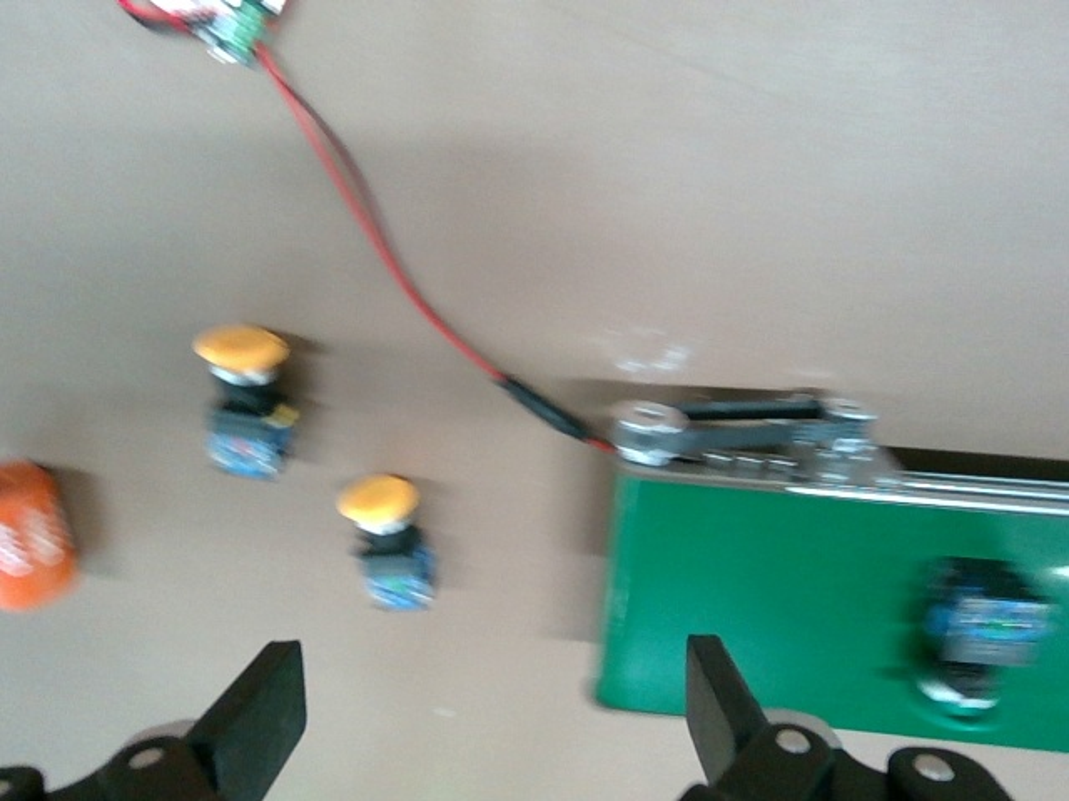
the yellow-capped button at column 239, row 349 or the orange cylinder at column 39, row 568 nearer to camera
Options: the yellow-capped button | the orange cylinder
the yellow-capped button
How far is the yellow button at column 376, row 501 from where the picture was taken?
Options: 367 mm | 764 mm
367 mm
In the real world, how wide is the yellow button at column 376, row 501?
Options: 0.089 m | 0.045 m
0.045 m
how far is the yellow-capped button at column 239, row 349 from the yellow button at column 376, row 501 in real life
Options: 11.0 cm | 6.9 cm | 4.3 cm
11.0 cm
